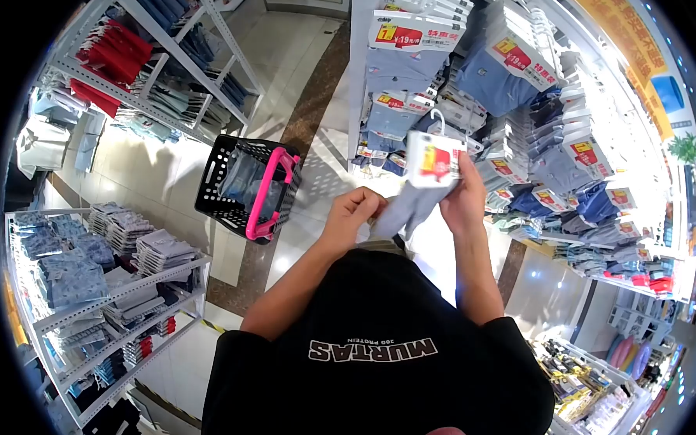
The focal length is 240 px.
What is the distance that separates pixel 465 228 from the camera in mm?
337

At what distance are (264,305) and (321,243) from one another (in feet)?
0.482

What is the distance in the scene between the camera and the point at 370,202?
32.0cm

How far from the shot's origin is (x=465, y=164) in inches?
11.99

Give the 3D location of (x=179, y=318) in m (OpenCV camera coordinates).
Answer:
(-1.317, 0.734, 1.361)

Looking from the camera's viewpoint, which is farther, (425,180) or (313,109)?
(313,109)

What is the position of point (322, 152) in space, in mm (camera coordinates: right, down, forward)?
(-176, -441, 1568)

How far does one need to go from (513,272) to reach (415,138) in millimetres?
2137

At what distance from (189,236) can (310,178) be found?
1.073m

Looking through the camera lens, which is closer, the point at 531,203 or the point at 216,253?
the point at 531,203

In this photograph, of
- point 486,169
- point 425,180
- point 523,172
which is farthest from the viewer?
point 486,169

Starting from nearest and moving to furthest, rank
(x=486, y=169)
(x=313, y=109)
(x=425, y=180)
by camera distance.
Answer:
(x=425, y=180)
(x=486, y=169)
(x=313, y=109)

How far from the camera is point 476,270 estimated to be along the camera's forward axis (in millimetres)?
349

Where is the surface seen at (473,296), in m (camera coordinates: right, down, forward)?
(0.215, 0.134, 0.354)

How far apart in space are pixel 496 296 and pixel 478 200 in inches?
7.50

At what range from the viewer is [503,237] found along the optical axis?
1.670 metres

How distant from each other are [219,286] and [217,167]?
1016 mm

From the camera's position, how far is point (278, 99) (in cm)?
153.9

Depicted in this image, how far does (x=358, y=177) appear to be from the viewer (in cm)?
150.5

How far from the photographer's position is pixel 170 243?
3.931ft

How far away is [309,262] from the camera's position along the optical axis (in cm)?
36.0

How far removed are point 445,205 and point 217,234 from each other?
1661 millimetres
